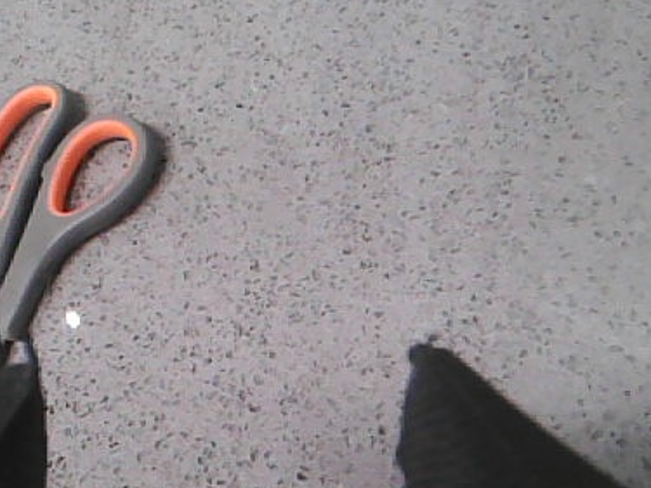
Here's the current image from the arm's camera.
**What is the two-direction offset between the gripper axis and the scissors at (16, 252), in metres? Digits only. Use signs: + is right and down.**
[-0.075, 0.060]

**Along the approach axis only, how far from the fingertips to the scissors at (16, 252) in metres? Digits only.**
0.183

